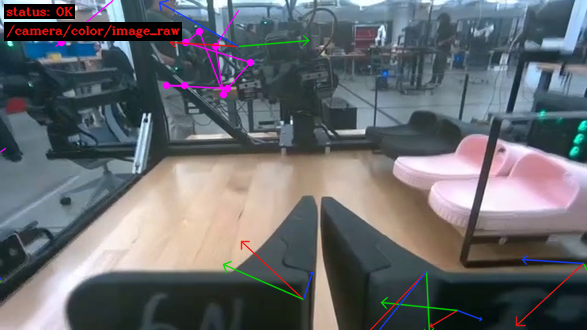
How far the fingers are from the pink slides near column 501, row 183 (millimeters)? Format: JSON {"answer_mm": 378}
